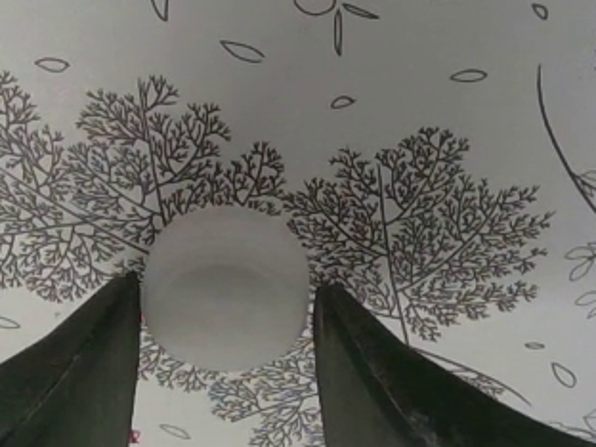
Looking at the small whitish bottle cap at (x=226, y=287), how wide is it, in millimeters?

31 millimeters

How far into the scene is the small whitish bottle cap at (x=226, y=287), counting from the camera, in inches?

6 inches

